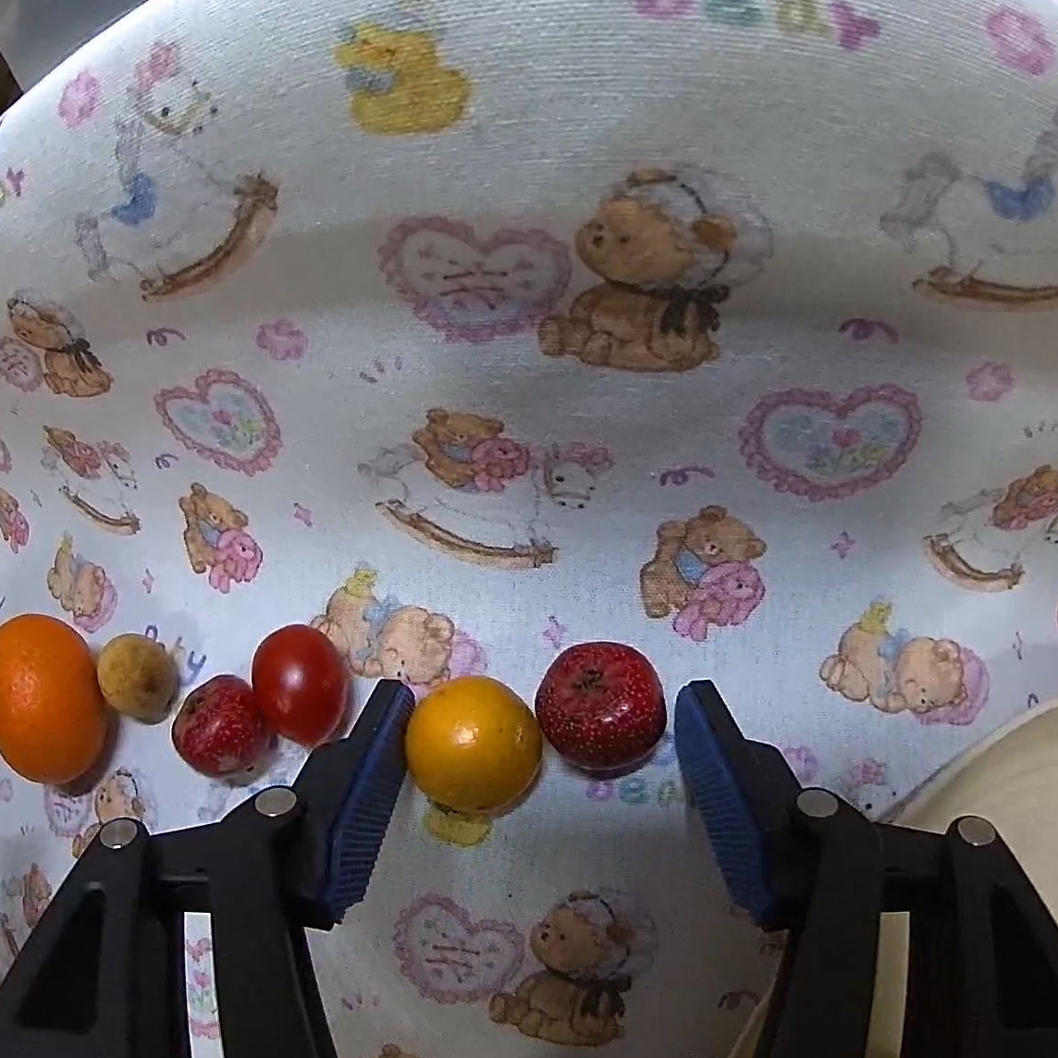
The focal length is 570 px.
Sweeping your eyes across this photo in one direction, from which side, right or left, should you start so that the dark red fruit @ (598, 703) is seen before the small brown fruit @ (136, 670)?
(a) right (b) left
(a) right

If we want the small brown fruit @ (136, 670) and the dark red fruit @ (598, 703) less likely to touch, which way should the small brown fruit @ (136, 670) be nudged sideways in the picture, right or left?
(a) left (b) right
(a) left

